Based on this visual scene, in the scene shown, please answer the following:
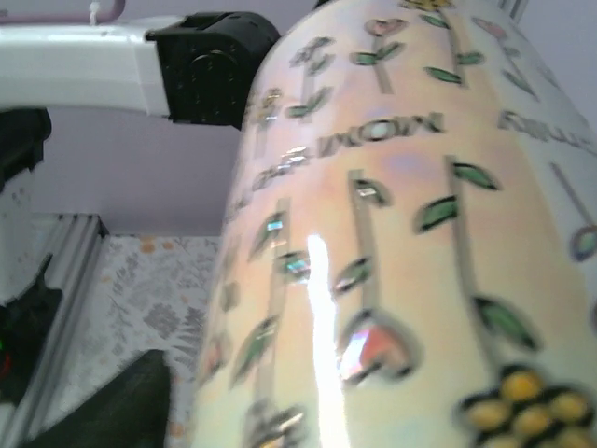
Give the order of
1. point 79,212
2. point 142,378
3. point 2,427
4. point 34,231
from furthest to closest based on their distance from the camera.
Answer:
point 79,212
point 2,427
point 34,231
point 142,378

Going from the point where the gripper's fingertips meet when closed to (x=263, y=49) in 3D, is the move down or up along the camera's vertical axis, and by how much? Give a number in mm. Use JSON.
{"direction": "up", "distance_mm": 139}

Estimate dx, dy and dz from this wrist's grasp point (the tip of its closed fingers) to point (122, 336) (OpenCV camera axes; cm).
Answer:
(-27.4, 14.3, 51.6)

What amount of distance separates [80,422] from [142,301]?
66.5 cm

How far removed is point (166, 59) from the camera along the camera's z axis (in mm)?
238

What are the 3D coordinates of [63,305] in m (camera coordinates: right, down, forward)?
(-0.394, 0.137, 0.639)

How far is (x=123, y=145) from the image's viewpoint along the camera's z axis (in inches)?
28.77

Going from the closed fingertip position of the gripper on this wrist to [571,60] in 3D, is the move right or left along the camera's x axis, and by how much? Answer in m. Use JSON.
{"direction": "right", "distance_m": 0.382}

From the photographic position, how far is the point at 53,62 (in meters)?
0.264

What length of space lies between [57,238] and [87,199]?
0.098 metres

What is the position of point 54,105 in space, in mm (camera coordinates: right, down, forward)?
(-183, -89, 286)

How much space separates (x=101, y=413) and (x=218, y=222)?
828mm

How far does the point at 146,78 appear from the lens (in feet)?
0.823

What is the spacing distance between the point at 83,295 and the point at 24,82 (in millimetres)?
479

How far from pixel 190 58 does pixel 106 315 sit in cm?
53.9

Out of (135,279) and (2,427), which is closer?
(2,427)

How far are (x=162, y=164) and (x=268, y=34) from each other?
569mm

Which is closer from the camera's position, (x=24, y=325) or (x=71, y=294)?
(x=24, y=325)

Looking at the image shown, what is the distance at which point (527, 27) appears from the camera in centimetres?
65.9

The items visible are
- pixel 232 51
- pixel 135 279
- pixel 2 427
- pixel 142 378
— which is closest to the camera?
pixel 142 378

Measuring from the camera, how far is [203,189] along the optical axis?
0.816m

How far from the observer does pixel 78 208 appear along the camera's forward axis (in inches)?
31.68

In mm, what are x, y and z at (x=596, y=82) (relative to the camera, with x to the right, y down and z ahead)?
(385, -183, 547)

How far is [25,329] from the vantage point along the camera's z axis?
540 millimetres

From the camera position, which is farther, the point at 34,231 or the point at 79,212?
the point at 79,212

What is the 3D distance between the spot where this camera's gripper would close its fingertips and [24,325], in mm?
597

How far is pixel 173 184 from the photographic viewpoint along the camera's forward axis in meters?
0.798
